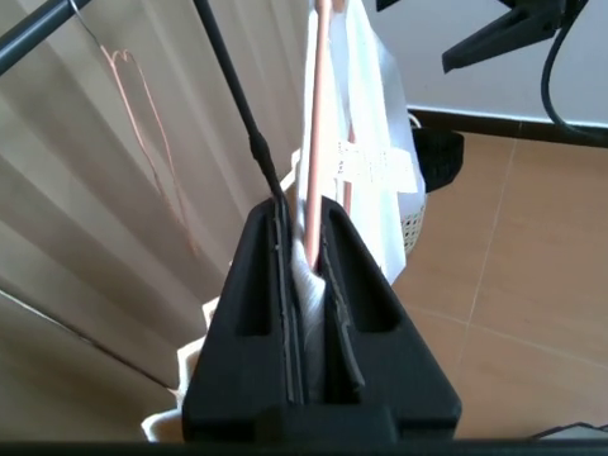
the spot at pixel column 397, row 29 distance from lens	159.3 cm
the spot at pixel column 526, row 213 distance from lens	150.8 cm
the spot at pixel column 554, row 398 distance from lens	115.8 cm
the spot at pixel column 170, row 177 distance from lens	114.5 cm
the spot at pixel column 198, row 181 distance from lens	125.8 cm
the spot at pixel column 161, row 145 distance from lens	108.4 cm
